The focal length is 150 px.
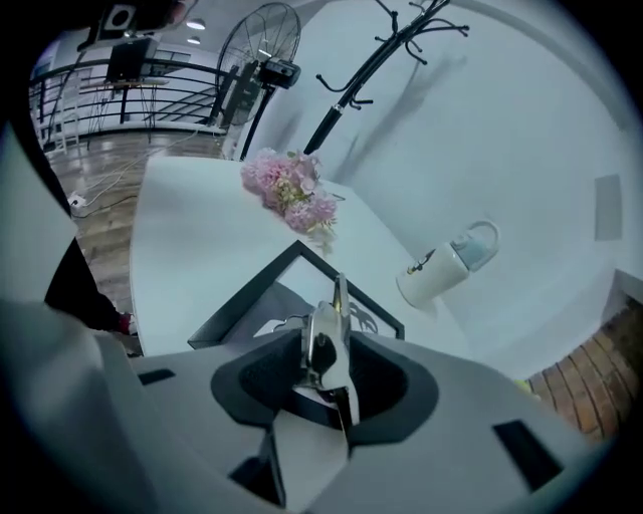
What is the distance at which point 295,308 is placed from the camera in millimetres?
146

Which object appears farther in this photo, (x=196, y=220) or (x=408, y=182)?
(x=408, y=182)

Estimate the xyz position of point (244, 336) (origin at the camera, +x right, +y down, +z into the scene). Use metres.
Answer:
(-0.063, 0.064, 0.105)

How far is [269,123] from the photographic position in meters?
1.001

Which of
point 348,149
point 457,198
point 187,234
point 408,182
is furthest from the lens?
point 348,149

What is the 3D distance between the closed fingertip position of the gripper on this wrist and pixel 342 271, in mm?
127

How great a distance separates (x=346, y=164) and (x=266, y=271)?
74.8 cm

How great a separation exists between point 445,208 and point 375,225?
1.012 ft

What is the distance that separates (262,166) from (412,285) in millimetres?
344

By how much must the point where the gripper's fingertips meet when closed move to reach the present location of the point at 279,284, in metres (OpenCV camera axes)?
(-0.038, -0.024, 0.045)

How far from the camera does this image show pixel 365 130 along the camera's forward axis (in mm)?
585

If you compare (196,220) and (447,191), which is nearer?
(196,220)

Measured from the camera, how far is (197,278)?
0.110m

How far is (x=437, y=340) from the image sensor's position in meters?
0.256

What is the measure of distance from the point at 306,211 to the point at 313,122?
3.027 ft

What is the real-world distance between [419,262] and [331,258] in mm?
189

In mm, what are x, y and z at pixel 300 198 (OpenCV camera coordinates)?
(-32, -84, 209)

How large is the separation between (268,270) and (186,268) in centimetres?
7.9

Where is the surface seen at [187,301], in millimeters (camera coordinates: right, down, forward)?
(-109, 36, 94)

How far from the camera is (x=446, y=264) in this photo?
0.748ft

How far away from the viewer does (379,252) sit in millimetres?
343

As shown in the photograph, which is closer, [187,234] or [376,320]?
[187,234]

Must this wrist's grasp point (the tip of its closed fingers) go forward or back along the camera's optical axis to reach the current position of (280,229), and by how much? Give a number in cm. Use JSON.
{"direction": "forward", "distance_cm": 10.2}

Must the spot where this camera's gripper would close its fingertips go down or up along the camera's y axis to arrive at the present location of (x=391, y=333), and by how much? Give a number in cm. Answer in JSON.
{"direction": "down", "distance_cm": 5.9}

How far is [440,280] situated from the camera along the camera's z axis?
241 millimetres

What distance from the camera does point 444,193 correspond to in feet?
1.504

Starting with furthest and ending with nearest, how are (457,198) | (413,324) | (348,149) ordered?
(348,149) > (457,198) > (413,324)
